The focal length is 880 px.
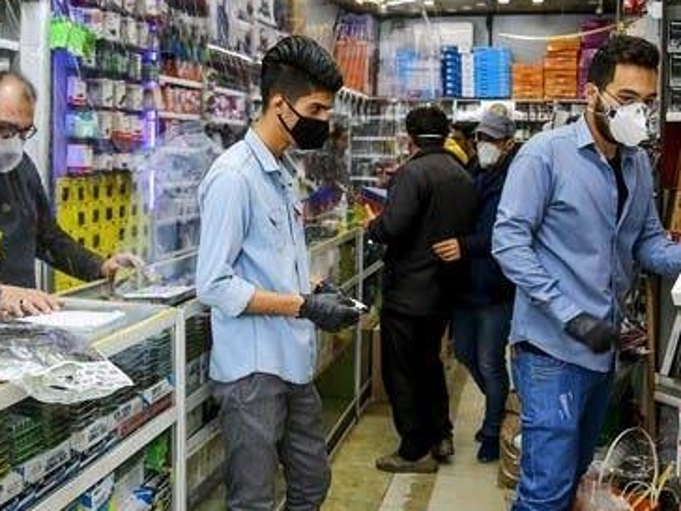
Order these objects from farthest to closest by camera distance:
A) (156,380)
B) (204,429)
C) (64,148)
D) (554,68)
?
(554,68), (64,148), (204,429), (156,380)

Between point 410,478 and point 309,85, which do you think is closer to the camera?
point 309,85

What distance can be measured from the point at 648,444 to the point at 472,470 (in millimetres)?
1108

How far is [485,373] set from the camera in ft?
14.2

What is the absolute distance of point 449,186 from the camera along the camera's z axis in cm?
414

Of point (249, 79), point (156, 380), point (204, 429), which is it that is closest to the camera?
point (156, 380)

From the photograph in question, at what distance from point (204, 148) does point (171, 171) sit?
353mm

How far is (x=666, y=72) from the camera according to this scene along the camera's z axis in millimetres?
3458

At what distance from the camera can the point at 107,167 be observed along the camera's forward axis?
171 inches

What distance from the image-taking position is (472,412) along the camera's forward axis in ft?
17.5

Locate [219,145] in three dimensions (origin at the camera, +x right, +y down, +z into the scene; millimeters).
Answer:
(-757, -692, 5470)

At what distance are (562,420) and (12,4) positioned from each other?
2.91m

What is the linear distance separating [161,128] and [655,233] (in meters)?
2.91

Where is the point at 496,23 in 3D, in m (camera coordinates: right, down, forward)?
(1.98, -2.94, 11.05)

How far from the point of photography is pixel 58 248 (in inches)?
113

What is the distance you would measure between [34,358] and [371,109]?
24.9 feet

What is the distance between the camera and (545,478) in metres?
2.54

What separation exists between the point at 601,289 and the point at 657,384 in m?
1.14

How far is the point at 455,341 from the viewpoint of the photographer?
451 cm

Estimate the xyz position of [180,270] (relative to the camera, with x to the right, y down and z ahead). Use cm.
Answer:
(-54, 5, 297)

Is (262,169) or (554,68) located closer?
(262,169)

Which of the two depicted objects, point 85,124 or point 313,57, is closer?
point 313,57

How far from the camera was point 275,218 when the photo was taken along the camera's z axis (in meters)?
2.46
